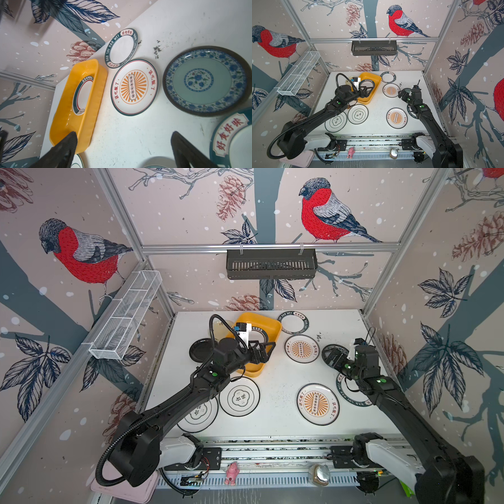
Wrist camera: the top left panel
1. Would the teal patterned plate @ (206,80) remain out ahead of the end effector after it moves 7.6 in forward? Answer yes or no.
No.
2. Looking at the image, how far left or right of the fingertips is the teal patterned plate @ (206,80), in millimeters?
186 mm right, approximately.
